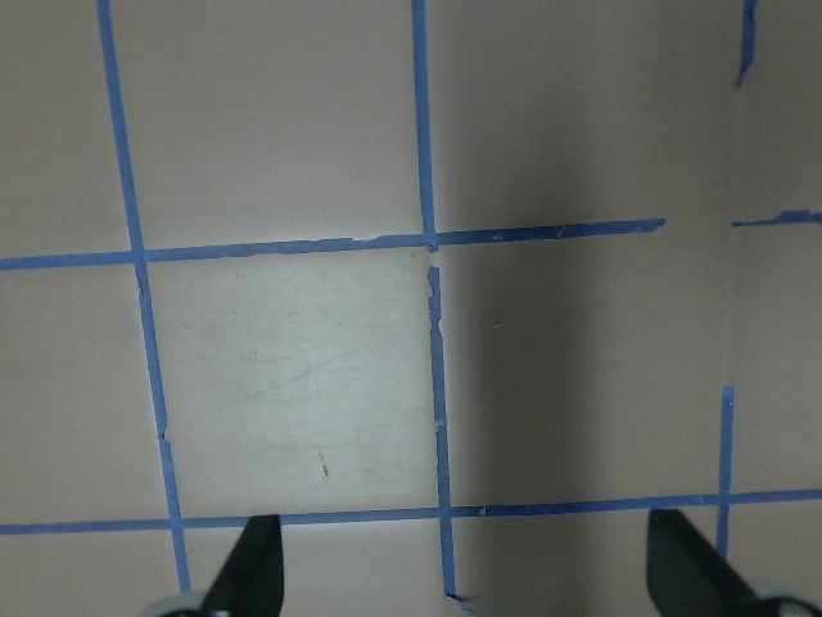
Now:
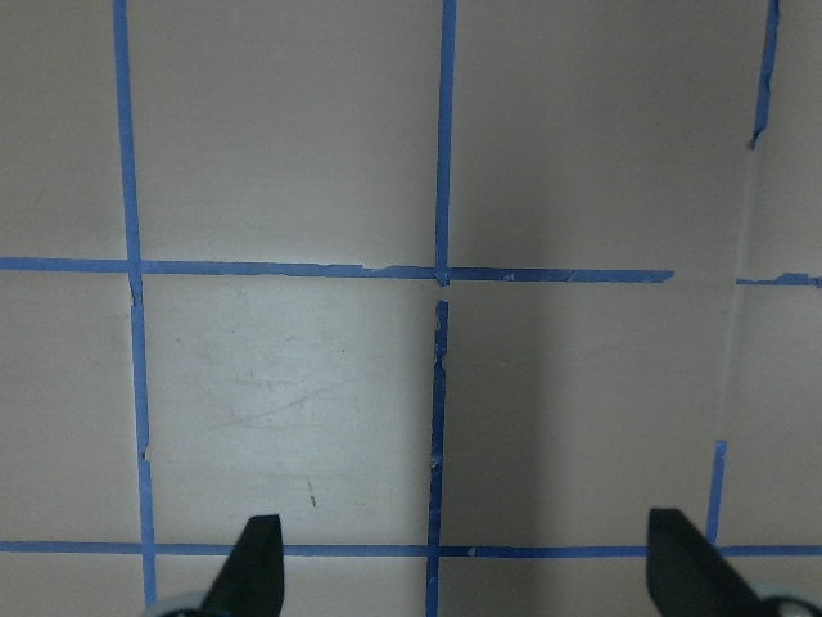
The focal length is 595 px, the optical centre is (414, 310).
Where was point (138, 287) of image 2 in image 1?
[143, 276]
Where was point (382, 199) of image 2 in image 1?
[365, 172]
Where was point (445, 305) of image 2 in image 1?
[436, 270]
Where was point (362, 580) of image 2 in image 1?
[379, 544]
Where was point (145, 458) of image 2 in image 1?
[165, 438]
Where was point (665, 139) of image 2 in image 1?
[646, 85]
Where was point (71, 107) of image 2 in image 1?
[65, 109]
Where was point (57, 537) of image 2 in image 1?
[92, 517]
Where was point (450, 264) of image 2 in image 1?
[437, 229]
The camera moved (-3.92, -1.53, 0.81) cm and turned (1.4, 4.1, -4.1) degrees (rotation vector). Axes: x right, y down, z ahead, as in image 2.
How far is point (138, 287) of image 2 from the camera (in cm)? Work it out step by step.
Same point in image 1: (143, 276)
Lens distortion: small
With the camera's turn undone = (143, 276) rotated by (-1.4, -4.1, 4.1) degrees = (93, 268)
Parallax in x = 93 - 138 = -45 px
Pixels from centre = 93 - 414 = -321 px
Depth = (focal length * move right - pixels from centre * move ahead) / parallax = (595 * (-3.92) - (-321) * 0.81) / (-45) = (-2332.4 - (-260.01)) / (-45) = -2072.39 / (-45) = 46.1 cm
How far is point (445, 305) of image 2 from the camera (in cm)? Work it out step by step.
Same point in image 1: (436, 270)
Lens distortion: small
With the camera's turn undone = (436, 270) rotated by (-1.4, -4.1, 4.1) degrees = (396, 285)
Parallax in x = 396 - 445 = -49 px
Pixels from centre = 396 - 414 = -18 px
Depth = (focal length * move right - pixels from centre * move ahead) / parallax = (595 * (-3.92) - (-18) * 0.81) / (-49) = (-2332.4 - (-14.58)) / (-49) = -2317.82 / (-49) = 47.3 cm
